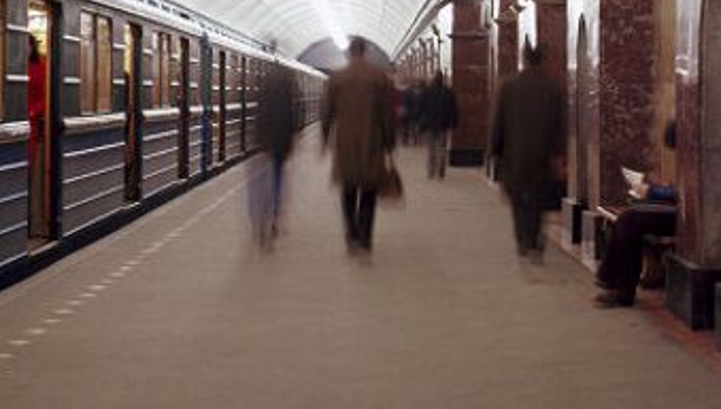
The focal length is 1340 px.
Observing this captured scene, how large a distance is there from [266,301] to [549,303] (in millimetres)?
1721

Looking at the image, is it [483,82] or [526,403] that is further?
[483,82]

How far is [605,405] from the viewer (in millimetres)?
5302

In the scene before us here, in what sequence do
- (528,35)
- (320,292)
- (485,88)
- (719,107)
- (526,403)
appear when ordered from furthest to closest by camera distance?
(485,88)
(528,35)
(320,292)
(719,107)
(526,403)

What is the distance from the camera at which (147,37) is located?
14120mm

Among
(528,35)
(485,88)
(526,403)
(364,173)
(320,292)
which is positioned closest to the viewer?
(526,403)

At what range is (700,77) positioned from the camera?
22.9 feet

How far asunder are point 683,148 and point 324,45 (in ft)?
201

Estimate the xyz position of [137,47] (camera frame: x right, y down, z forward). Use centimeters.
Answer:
(-223, -157, 1367)

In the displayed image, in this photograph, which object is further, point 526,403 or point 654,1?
point 654,1

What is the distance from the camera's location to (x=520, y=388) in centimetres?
563

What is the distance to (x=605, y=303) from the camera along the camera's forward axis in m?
8.00

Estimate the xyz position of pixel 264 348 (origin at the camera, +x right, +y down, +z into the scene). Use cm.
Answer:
(-46, 70, 666)

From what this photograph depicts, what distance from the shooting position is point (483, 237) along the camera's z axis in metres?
11.9

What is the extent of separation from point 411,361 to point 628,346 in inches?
46.1

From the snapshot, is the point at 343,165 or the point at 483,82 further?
the point at 483,82

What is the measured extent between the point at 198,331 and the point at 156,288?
1.74 m

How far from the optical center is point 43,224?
1061cm

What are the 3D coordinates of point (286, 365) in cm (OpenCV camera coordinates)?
(-34, 73, 620)

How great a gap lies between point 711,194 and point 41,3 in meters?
5.50

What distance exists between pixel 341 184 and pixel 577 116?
2603 millimetres

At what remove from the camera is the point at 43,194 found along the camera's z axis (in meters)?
10.5

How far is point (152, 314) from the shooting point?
7.83 metres
